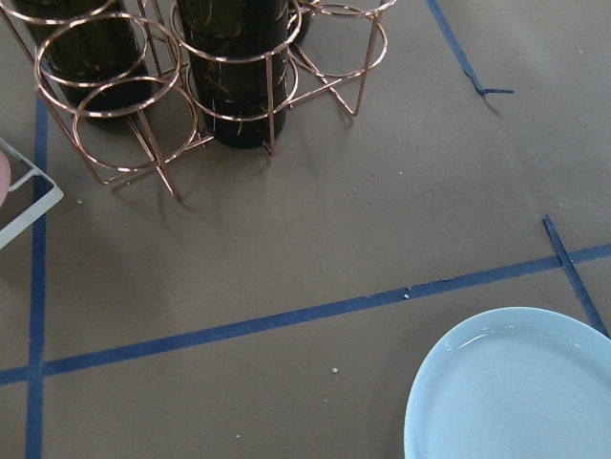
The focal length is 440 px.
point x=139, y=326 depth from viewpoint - 30.9 cm.
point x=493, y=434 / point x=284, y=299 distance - 16.5 cm.
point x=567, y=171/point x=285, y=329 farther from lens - Point x=567, y=171.
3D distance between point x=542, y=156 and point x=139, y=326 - 36.3 cm.
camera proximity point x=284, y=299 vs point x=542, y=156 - Point x=284, y=299.
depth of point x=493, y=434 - 29.0 cm.
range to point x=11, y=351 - 29.7 cm.
